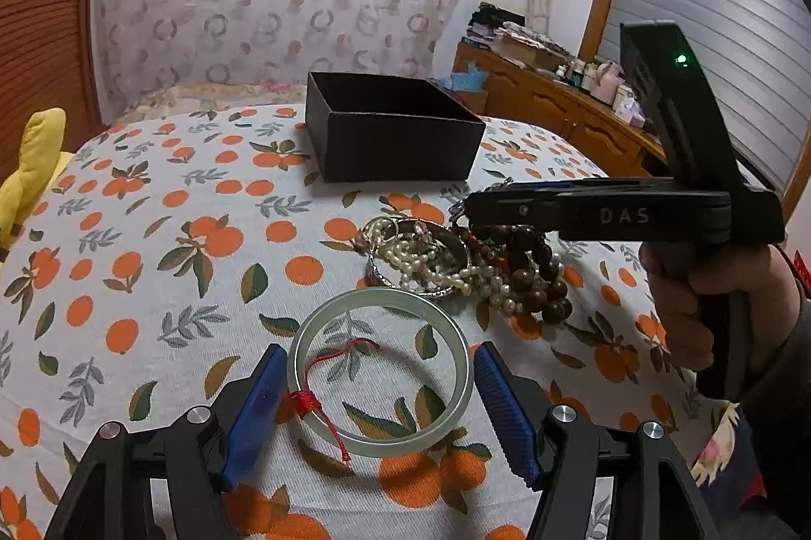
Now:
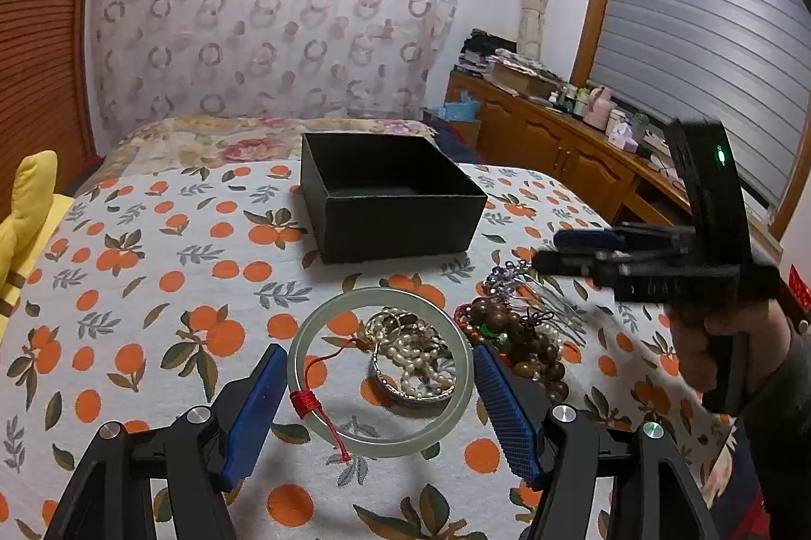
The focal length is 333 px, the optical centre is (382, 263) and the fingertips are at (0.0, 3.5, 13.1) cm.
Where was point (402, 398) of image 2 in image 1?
[399, 293]
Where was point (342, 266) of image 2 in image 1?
[343, 184]
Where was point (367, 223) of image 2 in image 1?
[368, 140]
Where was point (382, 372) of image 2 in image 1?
[379, 273]
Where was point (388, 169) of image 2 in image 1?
[391, 107]
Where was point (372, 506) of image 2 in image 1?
[362, 404]
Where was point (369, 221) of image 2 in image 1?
[370, 138]
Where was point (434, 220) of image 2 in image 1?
[433, 142]
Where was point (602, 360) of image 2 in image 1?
[605, 289]
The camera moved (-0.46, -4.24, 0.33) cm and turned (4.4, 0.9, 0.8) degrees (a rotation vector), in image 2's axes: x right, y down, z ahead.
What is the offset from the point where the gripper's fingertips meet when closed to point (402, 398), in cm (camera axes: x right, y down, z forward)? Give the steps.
Match in image 1: (399, 293)
Lens distortion: too large to triangulate
Depth by eye ≈ 16.6 cm
Right of the camera ≈ 1.1 cm
Down from the camera ≈ 7.1 cm
Offset = (right, down, depth) - fingertips = (1.1, 7.1, 16.6) - (0.0, 3.5, 13.1) = (1.1, 3.6, 3.5) cm
Between the fingers? no
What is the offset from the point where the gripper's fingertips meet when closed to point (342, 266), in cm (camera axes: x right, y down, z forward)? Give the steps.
Match in image 1: (343, 184)
Lens distortion: small
Corrected for the turn = (343, 184) rotated by (-4.4, -0.9, -0.8) degrees = (337, 211)
Shift in y = 211 - 266 = -55 px
Pixels from centre = 211 - 263 = -52 px
Depth = (focal length × move down - pixels from centre × move ahead) / shift = (333 × (-4.24) - (-52) × 0.33) / (-55) = (-1411.92 - (-17.16)) / (-55) = -1394.76 / (-55) = 25.4 cm
Right of the camera = (x - centre x) × depth / focal length = (342 - 382) × 25.4 / 333 = -3.1 cm
Down from the camera = (y - centre y) × depth / focal length = (266 - 263) × 25.4 / 333 = 0.2 cm
Offset = (right, down, depth) - fingertips = (-3.1, 0.2, 25.4) - (0.0, 3.5, 13.1) = (-3.1, -3.3, 12.3) cm
Between the fingers? no
